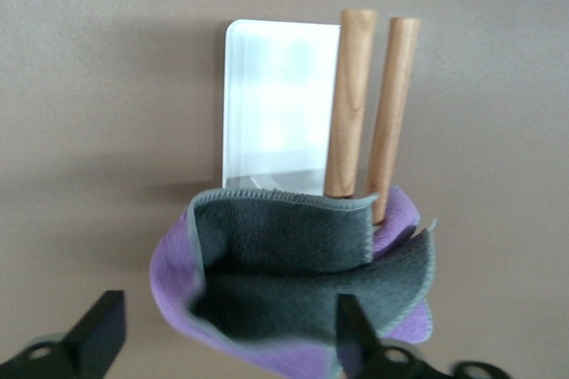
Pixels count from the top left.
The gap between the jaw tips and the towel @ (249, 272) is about 3.4 centimeters.
